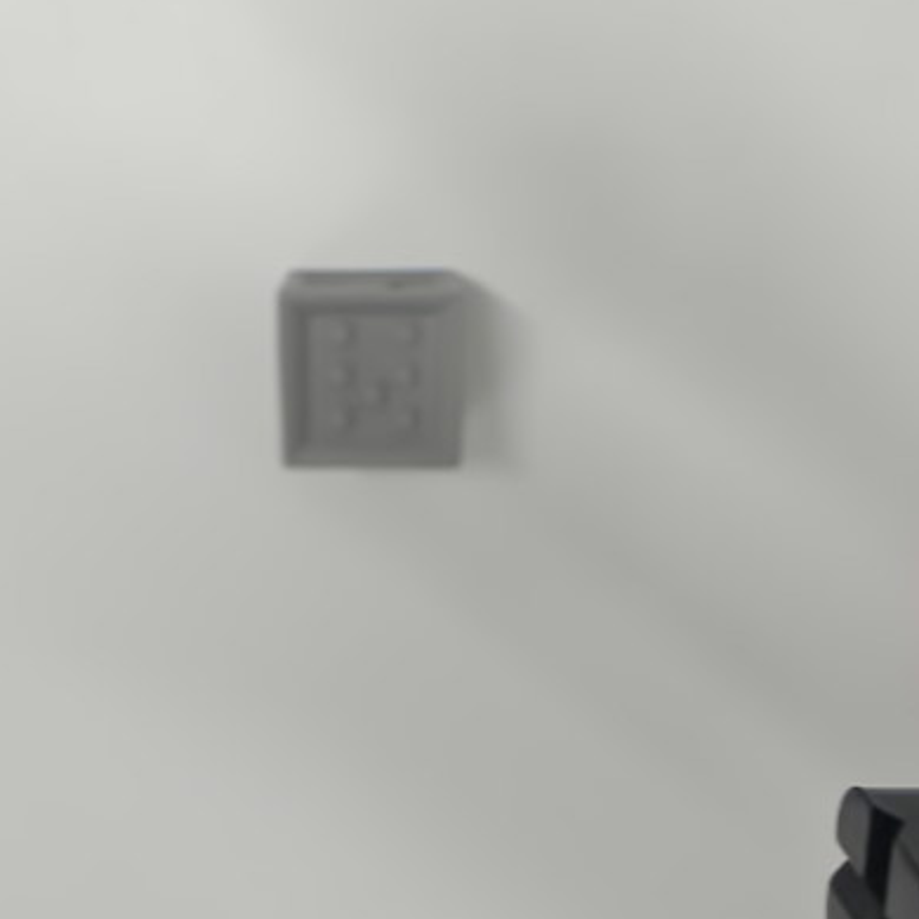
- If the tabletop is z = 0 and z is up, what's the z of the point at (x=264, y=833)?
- Its height is 0 mm.
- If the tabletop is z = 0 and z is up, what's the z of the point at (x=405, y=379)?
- It's 51 mm up.
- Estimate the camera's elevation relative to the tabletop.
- The camera is at 400 mm.
